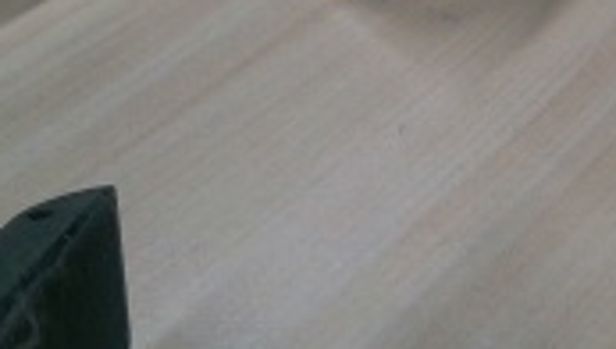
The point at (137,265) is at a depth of 13 cm.
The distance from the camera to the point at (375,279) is 13 cm.
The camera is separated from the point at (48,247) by 8 cm.
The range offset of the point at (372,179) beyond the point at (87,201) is 5 cm.
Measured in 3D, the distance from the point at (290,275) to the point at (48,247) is 6 cm.
